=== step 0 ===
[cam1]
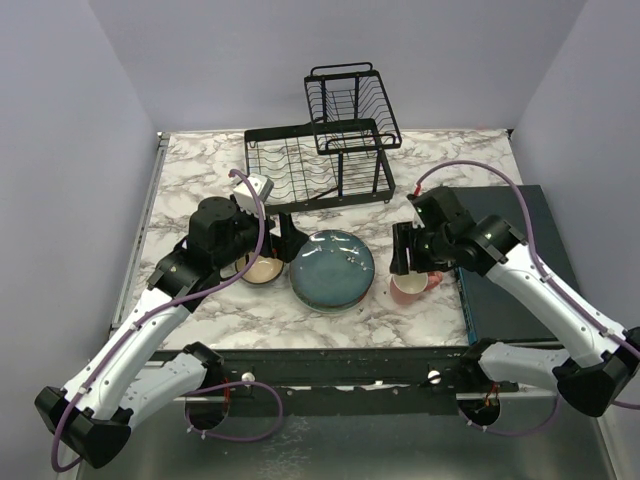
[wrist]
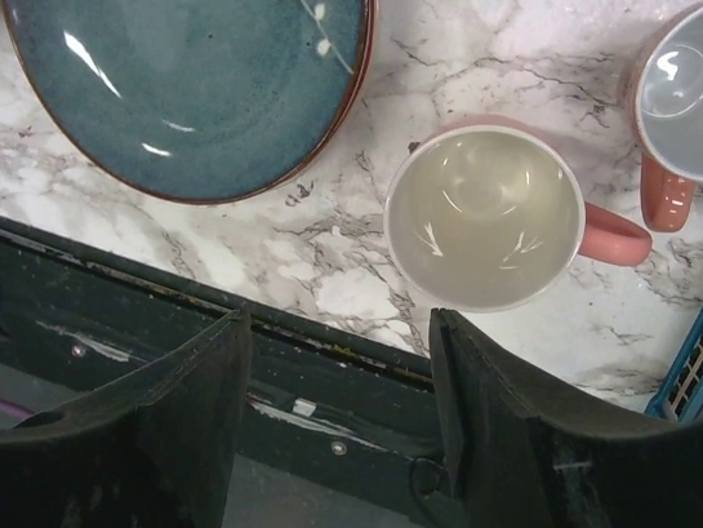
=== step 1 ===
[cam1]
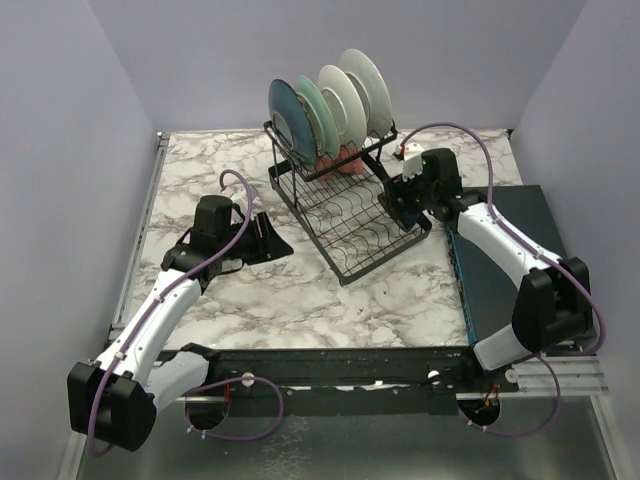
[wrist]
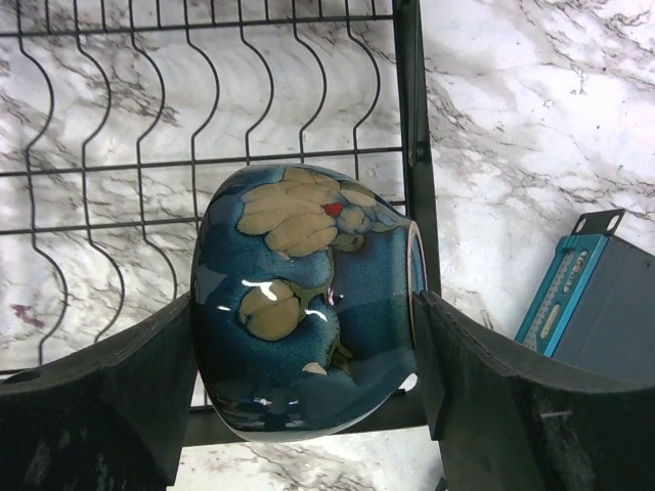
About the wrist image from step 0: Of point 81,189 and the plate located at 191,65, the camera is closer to the plate located at 191,65.
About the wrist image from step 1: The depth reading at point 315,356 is 12 cm.
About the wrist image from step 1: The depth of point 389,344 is 13 cm.
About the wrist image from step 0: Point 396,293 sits 35 cm from the camera.
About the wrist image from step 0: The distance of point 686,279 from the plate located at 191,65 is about 31 cm.
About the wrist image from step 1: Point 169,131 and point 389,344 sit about 23 cm from each other.
